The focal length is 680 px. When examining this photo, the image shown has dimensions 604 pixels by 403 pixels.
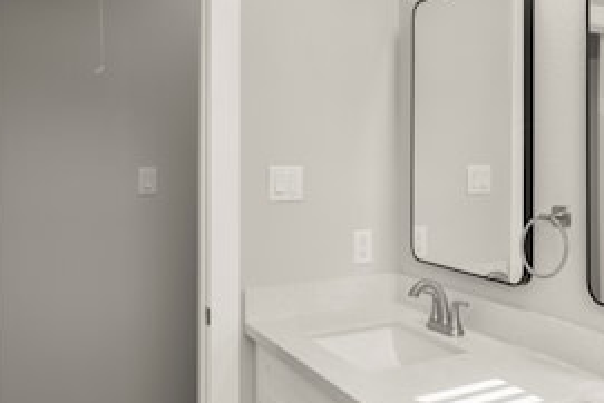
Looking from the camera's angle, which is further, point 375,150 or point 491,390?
point 375,150

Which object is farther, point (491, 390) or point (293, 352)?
point (293, 352)

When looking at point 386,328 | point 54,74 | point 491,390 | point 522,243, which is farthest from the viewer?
point 54,74

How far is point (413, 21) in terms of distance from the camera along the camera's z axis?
7.22ft

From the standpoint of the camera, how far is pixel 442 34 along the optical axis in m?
2.04

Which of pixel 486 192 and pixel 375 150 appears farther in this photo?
pixel 375 150

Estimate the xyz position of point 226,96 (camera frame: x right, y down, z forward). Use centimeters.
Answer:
(-21, -32, 210)

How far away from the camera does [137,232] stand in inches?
122

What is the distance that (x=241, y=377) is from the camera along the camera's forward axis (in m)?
2.19

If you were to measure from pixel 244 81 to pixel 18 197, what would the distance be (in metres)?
1.23

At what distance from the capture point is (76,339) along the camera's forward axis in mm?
3042

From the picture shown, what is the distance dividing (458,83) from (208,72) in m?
0.74

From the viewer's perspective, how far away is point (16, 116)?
290 cm

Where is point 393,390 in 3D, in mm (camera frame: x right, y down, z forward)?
(202, 396, 1464)

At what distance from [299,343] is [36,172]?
5.05ft

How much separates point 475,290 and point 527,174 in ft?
1.35

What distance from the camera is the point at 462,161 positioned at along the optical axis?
6.43 ft

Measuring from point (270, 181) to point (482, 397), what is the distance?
102 cm

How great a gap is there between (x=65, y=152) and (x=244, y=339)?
4.10 feet

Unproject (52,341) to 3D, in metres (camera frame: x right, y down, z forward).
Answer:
(-0.95, 0.54, 3.01)

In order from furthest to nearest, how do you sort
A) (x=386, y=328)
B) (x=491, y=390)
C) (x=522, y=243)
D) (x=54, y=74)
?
(x=54, y=74) > (x=386, y=328) > (x=522, y=243) > (x=491, y=390)

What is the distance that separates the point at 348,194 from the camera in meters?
2.30

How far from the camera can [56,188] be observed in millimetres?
2965
